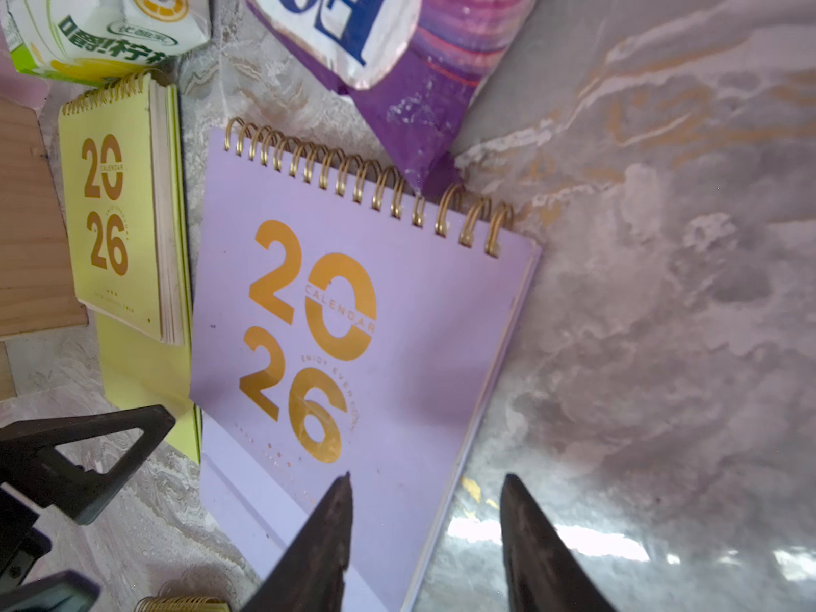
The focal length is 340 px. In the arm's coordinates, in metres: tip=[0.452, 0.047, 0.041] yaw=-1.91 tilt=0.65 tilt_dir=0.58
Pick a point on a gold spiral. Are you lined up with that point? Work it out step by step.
Gold spiral: pixel (366, 183)
Going straight down, the gripper lands at: (446, 470)
Offset right in the image ≈ -0.029 m
Offset up in the image ≈ 0.084 m
Image right, in the arm's axes = (cos(yaw), sin(yaw)) = (cos(-1.91), sin(-1.91)) = (-0.333, -0.943)
Image up, in the arm's axes = (-sin(yaw), cos(yaw)) = (0.943, -0.333)
Move = offset right × image right + offset up × image up = -0.029 × (-0.333, -0.943) + 0.084 × (0.943, -0.333) = (0.089, -0.001) m
Target = tip + move = (0.452, 0.047) + (0.089, -0.001) = (0.541, 0.046) m
Distance to move = √(0.089² + (-0.001)²) = 0.089 m
Lined up (within 0.02 m)? 0.089 ≥ 0.02, so no
